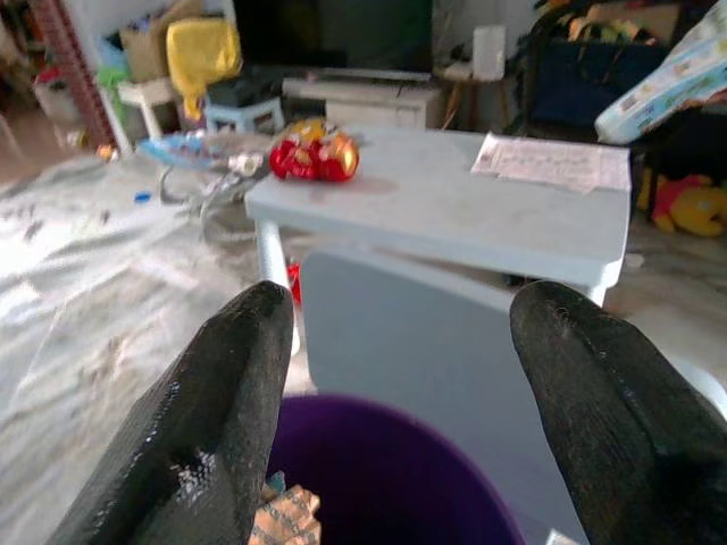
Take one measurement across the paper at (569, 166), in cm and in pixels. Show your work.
Physical span: about 31.1 cm
Opposite edges: (477, 157), (630, 173)
Span in pixels = sqrt((630 - 477)^2 + (173 - 157)^2) = 154 px
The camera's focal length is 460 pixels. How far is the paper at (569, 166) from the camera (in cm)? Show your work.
Distance = focal length * physical span / span in pixels = 460 * 31.1 / 154 = 92.9 cm
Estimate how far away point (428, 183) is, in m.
0.956
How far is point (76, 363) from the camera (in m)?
1.238
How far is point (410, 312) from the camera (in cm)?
41.3
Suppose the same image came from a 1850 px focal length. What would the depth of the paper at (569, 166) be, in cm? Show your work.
Distance = focal length * physical span / span in pixels = 1850 * 31.1 / 154 = 373.6 cm
